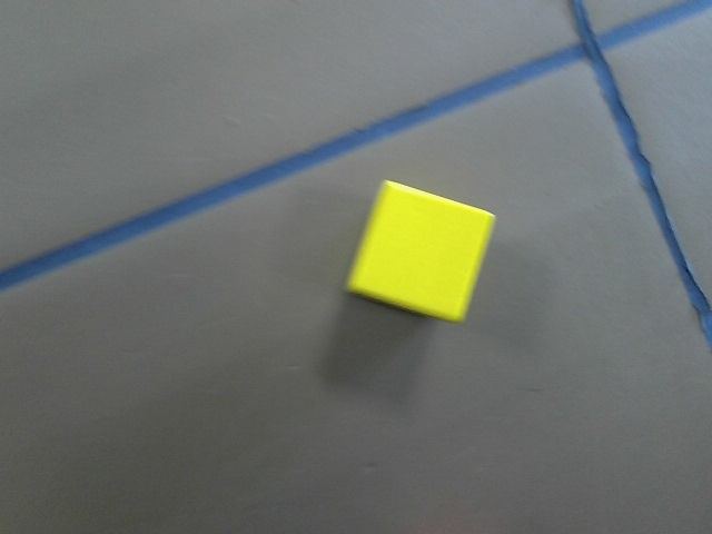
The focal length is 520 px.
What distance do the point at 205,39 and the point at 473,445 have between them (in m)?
0.242

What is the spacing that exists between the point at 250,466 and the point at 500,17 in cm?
25.8

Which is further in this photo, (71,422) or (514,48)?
(514,48)

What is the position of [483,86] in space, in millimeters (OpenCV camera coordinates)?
(65, -93, 263)

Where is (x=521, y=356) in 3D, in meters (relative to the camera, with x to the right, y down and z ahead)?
(0.083, 0.044, 0.260)

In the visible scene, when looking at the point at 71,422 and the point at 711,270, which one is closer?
the point at 71,422

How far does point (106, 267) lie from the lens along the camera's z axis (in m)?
0.249

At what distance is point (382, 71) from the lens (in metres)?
0.261

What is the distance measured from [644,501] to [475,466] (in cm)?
8.9

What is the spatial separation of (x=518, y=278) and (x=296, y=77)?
0.151 meters

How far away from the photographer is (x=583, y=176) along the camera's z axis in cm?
26.5

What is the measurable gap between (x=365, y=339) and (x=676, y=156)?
7.41 inches

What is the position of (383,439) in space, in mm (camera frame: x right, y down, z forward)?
(13, 84, 254)

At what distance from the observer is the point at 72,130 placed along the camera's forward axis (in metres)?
0.251

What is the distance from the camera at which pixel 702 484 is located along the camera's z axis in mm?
263

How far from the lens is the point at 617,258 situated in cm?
26.4

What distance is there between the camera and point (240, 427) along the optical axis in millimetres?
249

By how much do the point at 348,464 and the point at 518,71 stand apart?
0.707 ft

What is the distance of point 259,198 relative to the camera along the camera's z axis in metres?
0.255

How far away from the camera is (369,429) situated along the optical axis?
253 millimetres
